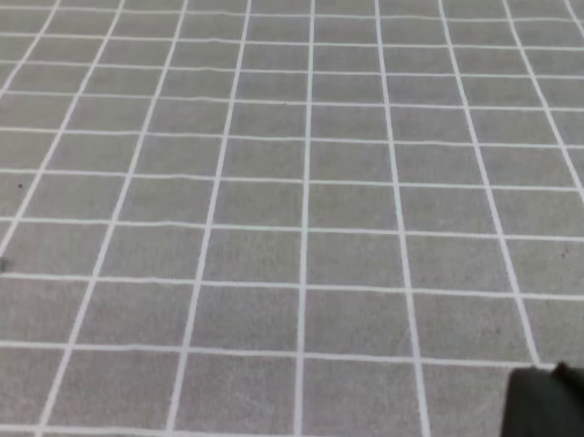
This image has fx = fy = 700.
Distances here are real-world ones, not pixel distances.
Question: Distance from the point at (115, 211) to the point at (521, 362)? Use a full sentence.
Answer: A straight line from the point at (521, 362) to the point at (115, 211) would be 8 inches long.

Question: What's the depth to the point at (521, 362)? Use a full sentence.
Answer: The estimated depth of the point at (521, 362) from the camera is 12 inches.

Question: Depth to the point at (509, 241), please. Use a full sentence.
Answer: The point at (509, 241) lies at roughly 14 inches from the camera.

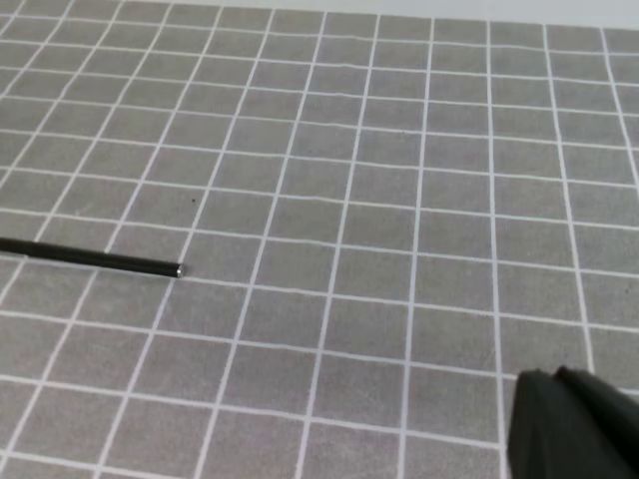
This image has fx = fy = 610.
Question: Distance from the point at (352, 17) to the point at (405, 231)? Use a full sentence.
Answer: A straight line from the point at (405, 231) to the point at (352, 17) would be 11 inches long.

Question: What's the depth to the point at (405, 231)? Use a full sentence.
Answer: The estimated depth of the point at (405, 231) from the camera is 16 inches.

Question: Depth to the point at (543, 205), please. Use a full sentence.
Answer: The point at (543, 205) lies at roughly 16 inches from the camera.

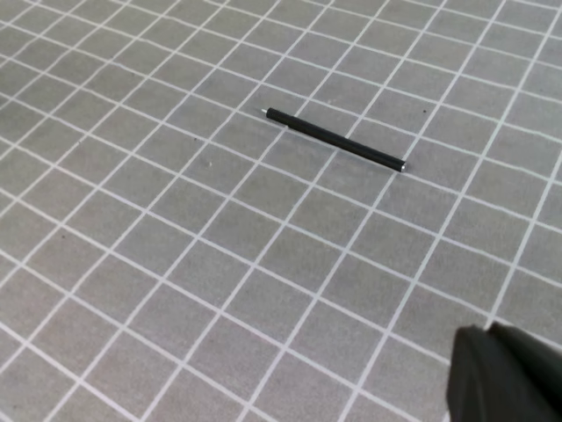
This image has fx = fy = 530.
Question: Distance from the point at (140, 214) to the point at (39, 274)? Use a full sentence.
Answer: A straight line from the point at (39, 274) to the point at (140, 214) would be 3 inches long.

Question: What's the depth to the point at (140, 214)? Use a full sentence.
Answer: The estimated depth of the point at (140, 214) from the camera is 16 inches.

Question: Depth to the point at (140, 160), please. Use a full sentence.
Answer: The point at (140, 160) lies at roughly 17 inches from the camera.

